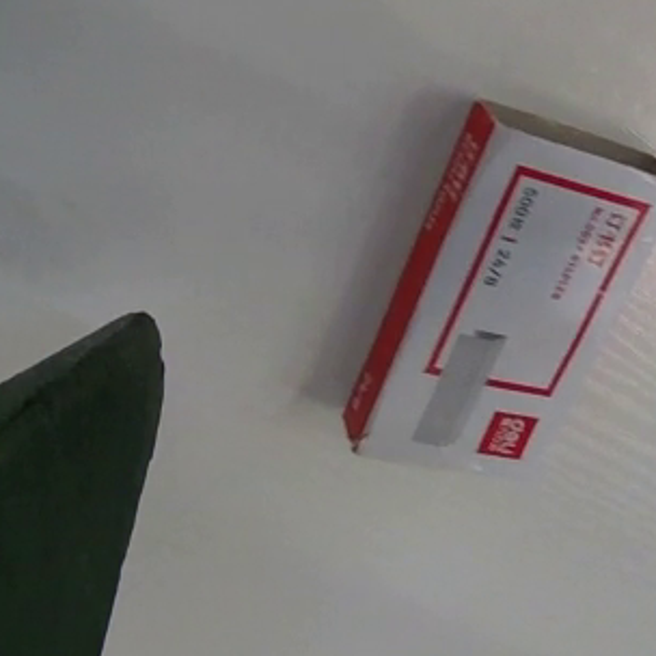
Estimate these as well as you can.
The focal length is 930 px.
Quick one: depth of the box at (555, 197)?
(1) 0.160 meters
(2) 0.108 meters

1

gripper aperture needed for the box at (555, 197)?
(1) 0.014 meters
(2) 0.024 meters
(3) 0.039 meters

3

